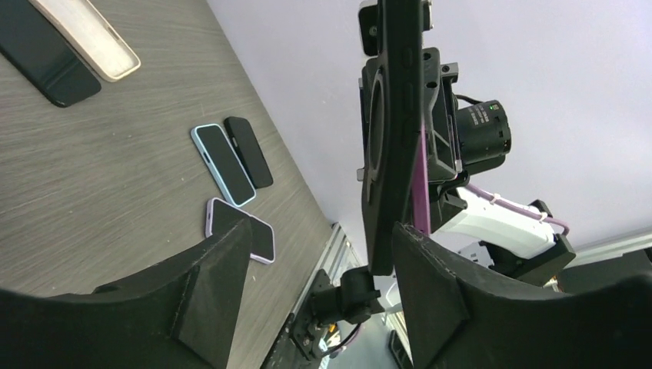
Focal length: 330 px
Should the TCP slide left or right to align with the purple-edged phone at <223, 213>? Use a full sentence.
Relative to my fingers, the purple-edged phone at <223, 213> is on my left.
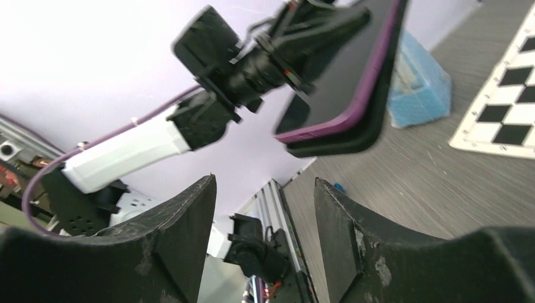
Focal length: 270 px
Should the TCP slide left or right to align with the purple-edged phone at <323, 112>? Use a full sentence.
Relative to my fingers, the purple-edged phone at <323, 112> is on my right.
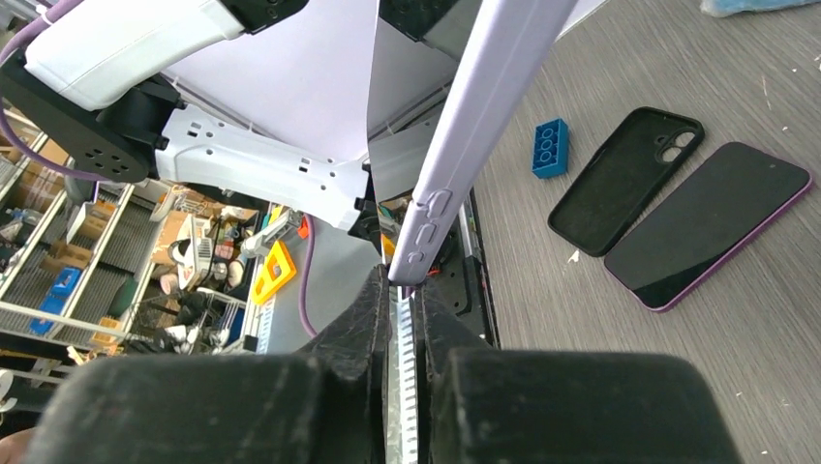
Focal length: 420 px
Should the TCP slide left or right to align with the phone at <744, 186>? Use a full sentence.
Relative to my fingers, the phone at <744, 186> is on my right.
